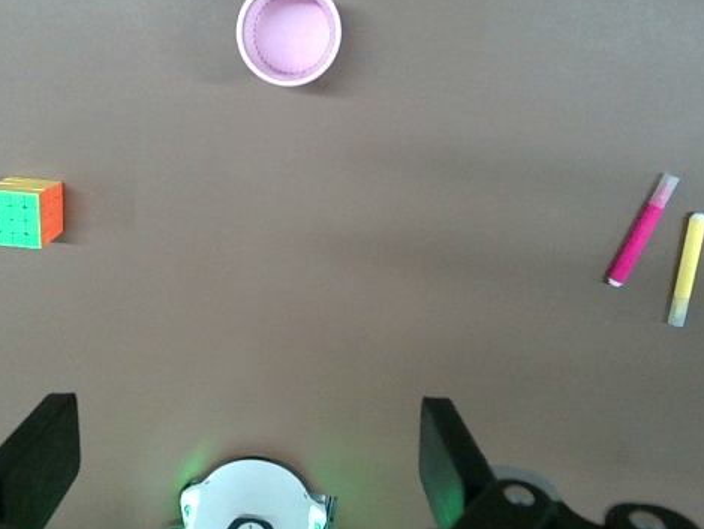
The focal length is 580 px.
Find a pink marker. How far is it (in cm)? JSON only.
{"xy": [652, 213], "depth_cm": 62.0}
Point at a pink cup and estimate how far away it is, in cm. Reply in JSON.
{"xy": [289, 23], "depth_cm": 58.1}
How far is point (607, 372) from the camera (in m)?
0.684
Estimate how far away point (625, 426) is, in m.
0.703
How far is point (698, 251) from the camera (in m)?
0.629
